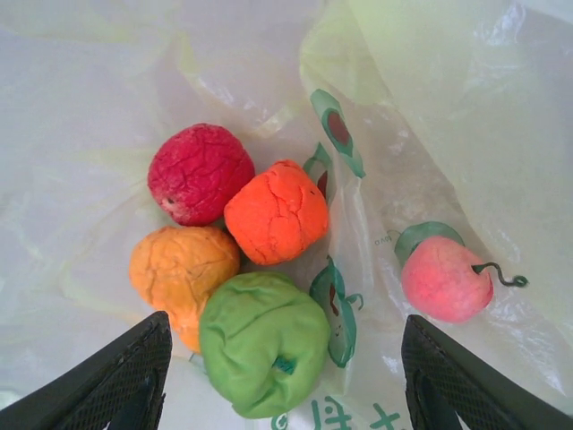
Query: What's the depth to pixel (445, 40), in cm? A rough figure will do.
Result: Maybe 23 cm.
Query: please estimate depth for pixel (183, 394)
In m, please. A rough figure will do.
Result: Maybe 0.25 m.
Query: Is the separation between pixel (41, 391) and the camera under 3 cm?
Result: no
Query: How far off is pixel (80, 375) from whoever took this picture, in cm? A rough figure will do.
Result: Around 7 cm.
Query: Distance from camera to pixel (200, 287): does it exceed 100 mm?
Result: yes
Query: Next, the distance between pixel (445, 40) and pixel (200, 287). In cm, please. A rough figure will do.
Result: About 22 cm.
